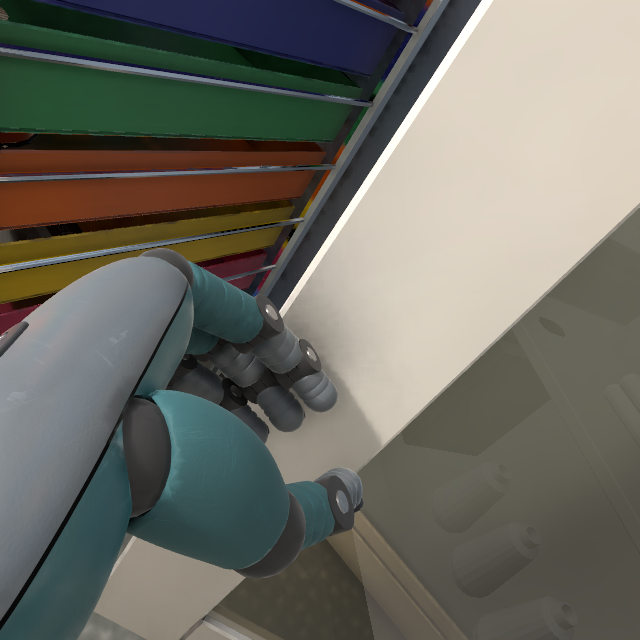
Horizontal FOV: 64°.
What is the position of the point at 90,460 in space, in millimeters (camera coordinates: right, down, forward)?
(-36, 22, 80)

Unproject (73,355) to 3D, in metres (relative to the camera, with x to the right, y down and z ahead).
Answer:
(-0.044, 0.006, 0.092)

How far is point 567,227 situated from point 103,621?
2.104 feet

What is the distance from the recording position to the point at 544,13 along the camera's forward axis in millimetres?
137

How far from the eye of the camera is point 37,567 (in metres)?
0.068

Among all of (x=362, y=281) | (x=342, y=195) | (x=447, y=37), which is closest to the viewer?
(x=362, y=281)

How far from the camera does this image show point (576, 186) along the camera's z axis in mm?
158

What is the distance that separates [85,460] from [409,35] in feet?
1.732

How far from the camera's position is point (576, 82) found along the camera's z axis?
0.472ft

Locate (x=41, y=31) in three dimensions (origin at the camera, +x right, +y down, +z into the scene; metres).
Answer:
(-0.151, -0.156, 0.279)

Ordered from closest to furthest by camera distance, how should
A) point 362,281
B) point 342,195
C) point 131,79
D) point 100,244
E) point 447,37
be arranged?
point 362,281
point 131,79
point 100,244
point 447,37
point 342,195

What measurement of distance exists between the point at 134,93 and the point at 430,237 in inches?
10.53

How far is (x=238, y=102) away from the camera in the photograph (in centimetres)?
42.5

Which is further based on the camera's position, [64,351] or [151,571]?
[151,571]

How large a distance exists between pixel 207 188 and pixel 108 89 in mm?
154

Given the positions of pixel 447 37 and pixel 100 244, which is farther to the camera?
pixel 447 37

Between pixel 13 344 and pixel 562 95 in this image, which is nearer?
pixel 13 344

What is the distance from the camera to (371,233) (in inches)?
7.19

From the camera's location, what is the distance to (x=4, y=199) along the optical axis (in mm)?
340

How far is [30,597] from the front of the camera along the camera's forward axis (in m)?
0.066

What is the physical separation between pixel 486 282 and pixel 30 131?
11.48 inches

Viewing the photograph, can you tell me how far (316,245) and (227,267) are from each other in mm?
126

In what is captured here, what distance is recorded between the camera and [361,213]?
0.179 metres
